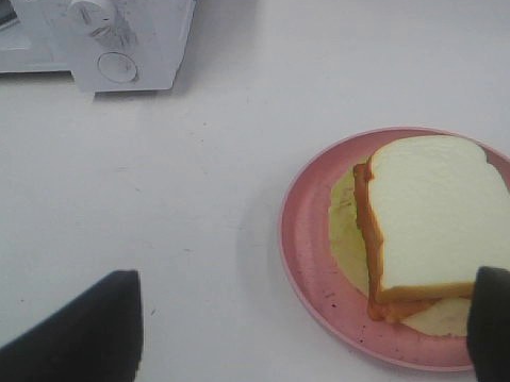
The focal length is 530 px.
1. Locate a sandwich and estimate the distance from the camera (cm).
(444, 221), 36.7 cm
